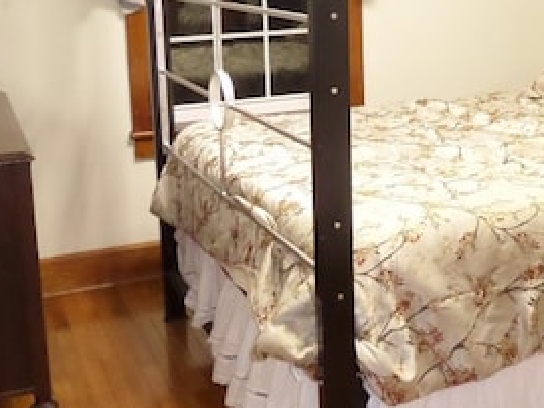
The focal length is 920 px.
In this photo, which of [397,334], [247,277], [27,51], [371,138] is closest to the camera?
[397,334]

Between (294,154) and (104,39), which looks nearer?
(294,154)

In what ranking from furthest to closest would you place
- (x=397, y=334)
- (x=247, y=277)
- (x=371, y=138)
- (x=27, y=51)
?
(x=27, y=51)
(x=371, y=138)
(x=247, y=277)
(x=397, y=334)

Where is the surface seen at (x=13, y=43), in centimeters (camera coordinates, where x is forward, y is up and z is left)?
(327, 57, 90)

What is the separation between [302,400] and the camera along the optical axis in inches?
78.6

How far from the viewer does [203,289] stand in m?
2.82

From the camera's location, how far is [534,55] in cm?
398

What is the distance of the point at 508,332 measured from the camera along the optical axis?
1.91 m

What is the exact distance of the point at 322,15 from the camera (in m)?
1.61

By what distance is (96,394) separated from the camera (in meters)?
2.77

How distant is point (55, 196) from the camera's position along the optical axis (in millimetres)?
3489

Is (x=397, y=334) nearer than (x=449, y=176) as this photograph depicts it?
Yes

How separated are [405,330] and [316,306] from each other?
18cm

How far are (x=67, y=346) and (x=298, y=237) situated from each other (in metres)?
1.43

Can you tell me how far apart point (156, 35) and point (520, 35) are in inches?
71.8

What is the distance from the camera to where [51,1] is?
3276mm

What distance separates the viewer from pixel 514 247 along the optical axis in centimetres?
191

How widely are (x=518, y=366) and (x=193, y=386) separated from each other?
109 centimetres

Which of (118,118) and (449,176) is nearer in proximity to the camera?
(449,176)

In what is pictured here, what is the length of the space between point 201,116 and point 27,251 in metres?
1.44

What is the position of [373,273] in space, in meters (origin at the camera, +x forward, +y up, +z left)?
(1.80, -0.13, -0.20)

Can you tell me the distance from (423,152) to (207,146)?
609 millimetres

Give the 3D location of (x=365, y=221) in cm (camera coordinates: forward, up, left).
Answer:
(189, -3, -19)
